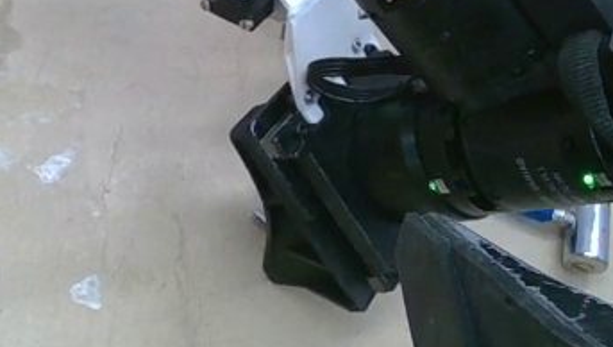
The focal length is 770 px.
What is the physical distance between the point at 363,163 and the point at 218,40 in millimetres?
190

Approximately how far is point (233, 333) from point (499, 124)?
7.85 inches

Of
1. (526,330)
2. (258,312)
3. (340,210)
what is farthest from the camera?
(258,312)

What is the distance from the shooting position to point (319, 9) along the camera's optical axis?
0.298 m

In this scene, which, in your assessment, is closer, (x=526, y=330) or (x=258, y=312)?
(x=526, y=330)

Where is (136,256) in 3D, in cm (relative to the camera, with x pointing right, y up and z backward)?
(-9.0, -4.3, -40.3)

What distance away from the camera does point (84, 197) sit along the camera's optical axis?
404mm

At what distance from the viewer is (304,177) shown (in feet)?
1.074

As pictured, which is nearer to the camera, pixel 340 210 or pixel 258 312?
pixel 340 210

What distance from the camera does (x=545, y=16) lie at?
0.224m

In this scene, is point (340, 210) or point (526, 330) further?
point (340, 210)

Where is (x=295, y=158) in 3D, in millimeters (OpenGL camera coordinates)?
(-5, 7, -313)

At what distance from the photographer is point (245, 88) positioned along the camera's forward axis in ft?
1.521

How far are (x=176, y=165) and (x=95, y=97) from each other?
0.199 ft

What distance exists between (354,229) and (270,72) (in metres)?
0.175

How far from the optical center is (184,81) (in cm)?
45.1

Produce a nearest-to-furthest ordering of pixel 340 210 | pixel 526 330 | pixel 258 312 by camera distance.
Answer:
pixel 526 330, pixel 340 210, pixel 258 312

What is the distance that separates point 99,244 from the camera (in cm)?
39.9

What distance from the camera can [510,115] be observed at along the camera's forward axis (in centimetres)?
26.2

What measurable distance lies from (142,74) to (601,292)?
0.999 ft

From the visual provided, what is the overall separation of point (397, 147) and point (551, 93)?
7.0 cm

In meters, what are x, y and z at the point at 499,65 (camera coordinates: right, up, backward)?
(0.058, 0.033, -0.240)

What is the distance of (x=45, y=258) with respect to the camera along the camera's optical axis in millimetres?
386
